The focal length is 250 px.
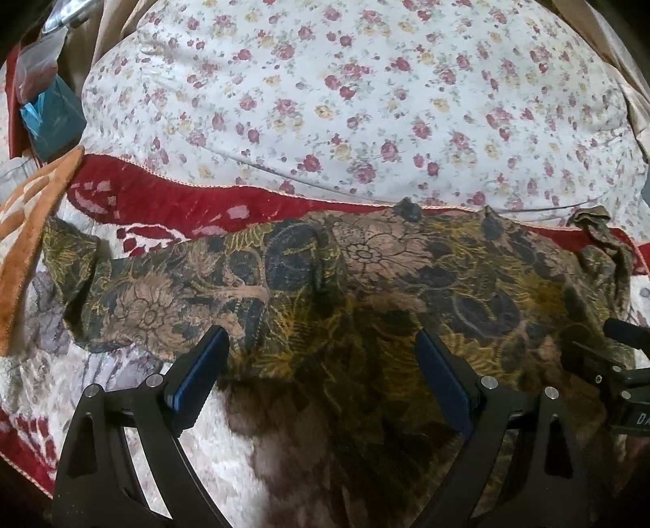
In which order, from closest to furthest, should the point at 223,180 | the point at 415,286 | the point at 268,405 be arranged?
the point at 268,405 < the point at 415,286 < the point at 223,180

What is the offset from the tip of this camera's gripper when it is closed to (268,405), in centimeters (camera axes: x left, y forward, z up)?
(3.3, 0.6, -5.2)

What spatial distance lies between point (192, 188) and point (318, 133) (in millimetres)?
210

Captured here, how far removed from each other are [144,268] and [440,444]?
29.6cm

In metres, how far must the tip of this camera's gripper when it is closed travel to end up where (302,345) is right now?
0.016

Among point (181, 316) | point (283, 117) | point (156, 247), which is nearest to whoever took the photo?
point (181, 316)

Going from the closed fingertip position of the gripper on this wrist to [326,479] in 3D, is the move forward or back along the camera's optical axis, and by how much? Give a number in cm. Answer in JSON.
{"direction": "back", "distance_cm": 2.6}

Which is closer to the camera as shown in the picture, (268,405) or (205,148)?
(268,405)

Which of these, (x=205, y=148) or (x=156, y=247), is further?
(x=205, y=148)

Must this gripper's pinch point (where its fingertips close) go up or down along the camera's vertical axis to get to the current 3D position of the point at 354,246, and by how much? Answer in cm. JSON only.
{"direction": "up", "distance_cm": 5.5}

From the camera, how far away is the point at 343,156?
0.317 m

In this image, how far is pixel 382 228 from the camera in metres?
0.260

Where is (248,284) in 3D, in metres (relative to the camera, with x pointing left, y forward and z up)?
(0.058, 0.192, -0.014)

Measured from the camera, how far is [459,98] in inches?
10.68

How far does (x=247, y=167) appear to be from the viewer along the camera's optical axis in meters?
0.341

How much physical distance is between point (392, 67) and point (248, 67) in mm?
223

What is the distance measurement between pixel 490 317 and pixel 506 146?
29.0 centimetres

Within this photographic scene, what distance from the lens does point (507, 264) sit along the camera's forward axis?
0.766 ft

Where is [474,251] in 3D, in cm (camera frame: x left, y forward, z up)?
(-17.2, 24.6, 1.7)

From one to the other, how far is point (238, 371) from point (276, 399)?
1.14 inches

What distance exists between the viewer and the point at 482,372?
14.3 centimetres

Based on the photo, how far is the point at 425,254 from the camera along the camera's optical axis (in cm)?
24.2

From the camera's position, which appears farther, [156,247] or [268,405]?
[156,247]

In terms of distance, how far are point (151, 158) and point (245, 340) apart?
38.9 centimetres

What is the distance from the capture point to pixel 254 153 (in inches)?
12.89

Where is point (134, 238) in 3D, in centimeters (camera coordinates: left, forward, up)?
(26.2, 27.7, 3.9)

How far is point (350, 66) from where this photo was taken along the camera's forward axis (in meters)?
0.275
